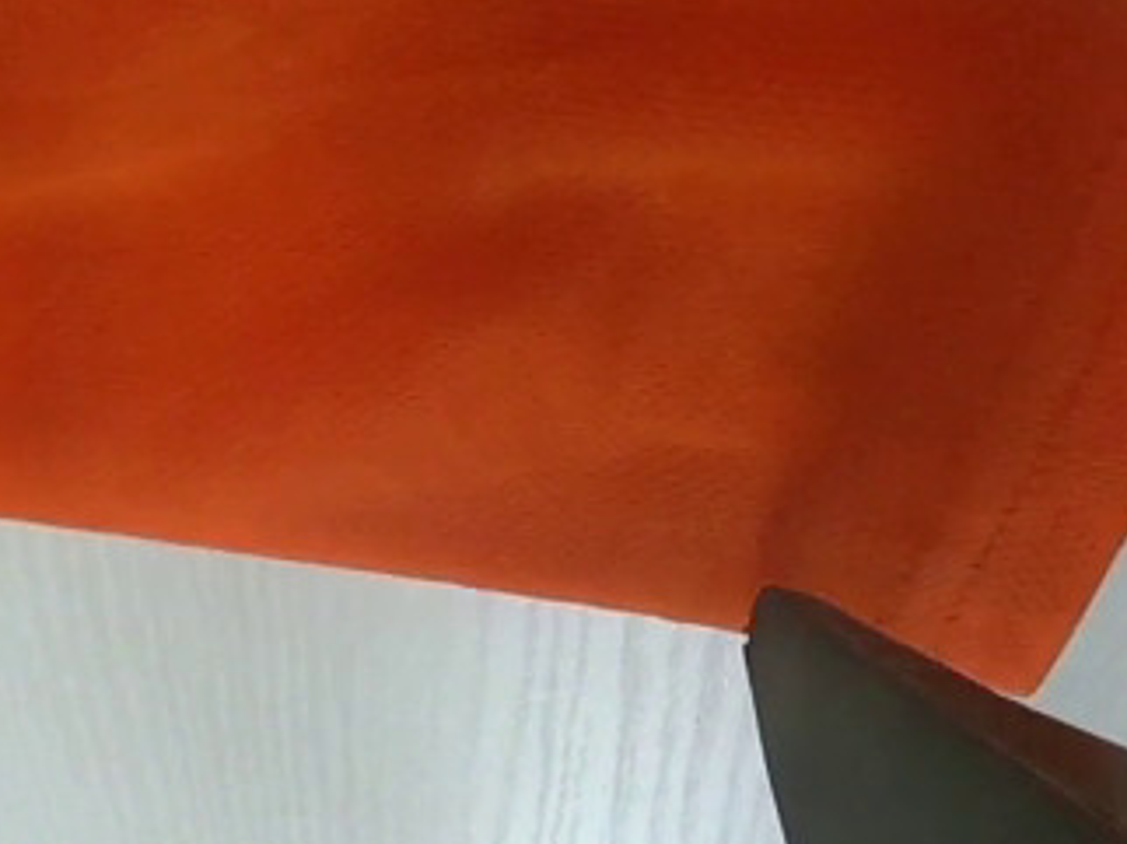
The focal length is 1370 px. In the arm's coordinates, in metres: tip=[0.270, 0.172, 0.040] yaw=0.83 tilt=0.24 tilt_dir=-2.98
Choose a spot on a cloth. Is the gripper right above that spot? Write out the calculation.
Cloth: pixel (593, 106)
Where the gripper would land: (390, 486)
Gap right in the picture: about 0.019 m
Gap up in the picture: about 0.046 m
Picture right, in the arm's axes = (cos(yaw), sin(yaw)) = (cos(0.83), sin(0.83)) = (0.675, 0.738)
Picture up, in the arm's axes = (-sin(yaw), cos(yaw)) = (-0.738, 0.675)
Move = gap right * picture right + gap up * picture up = 0.019 * (0.675, 0.738) + 0.046 * (-0.738, 0.675) = (-0.021, 0.045) m
New position = tip + move = (0.270, 0.172) + (-0.021, 0.045) = (0.249, 0.217) m
Length of the move = sqrt((-0.021)^2 + 0.045^2) = 0.050 m
Lined up (within 0.02 m)? 0.050 >= 0.02, so no
